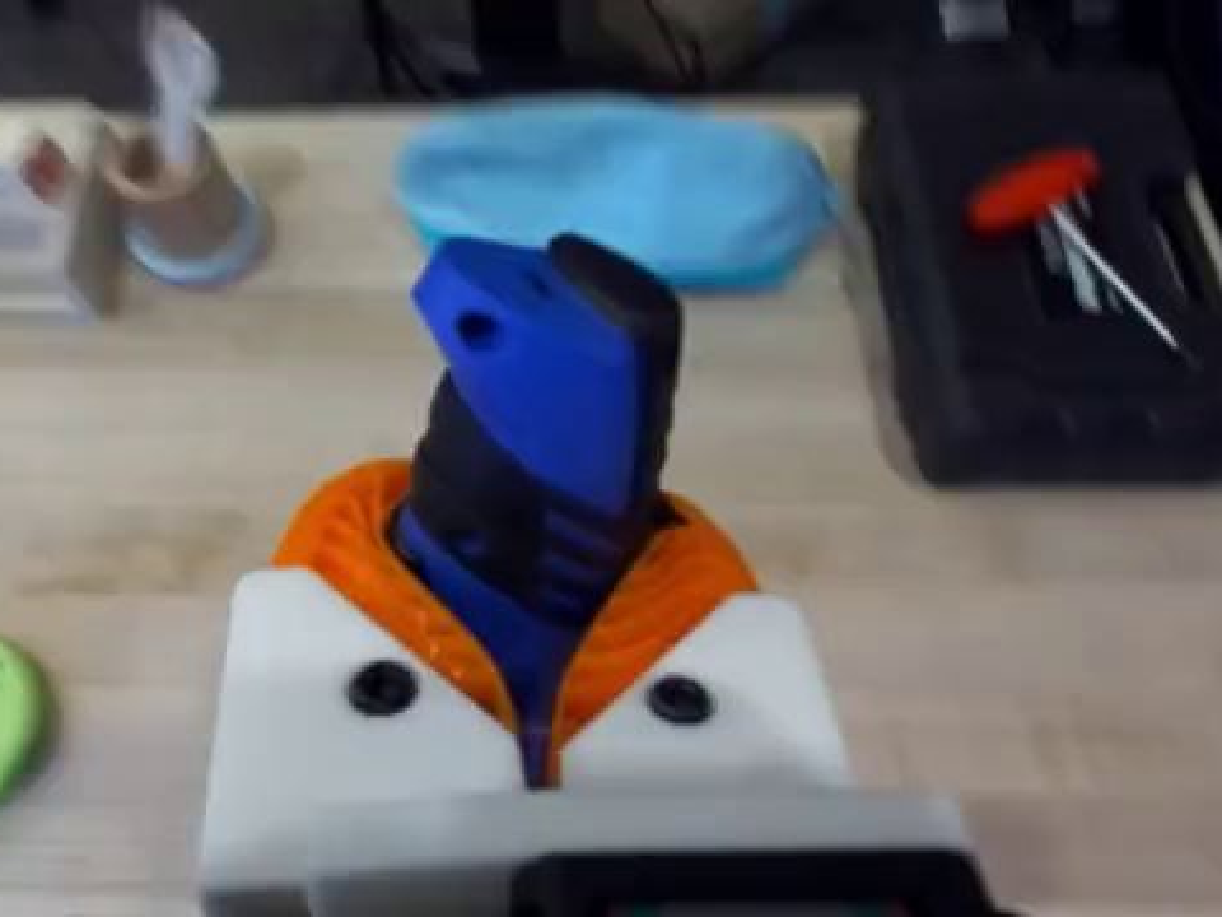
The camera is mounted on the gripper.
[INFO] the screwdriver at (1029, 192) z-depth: 46.9 centimetres.
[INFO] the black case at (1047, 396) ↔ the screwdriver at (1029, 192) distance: 10.8 centimetres.
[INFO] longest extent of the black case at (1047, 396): 22.8 centimetres.
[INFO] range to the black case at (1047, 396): 44.3 centimetres.
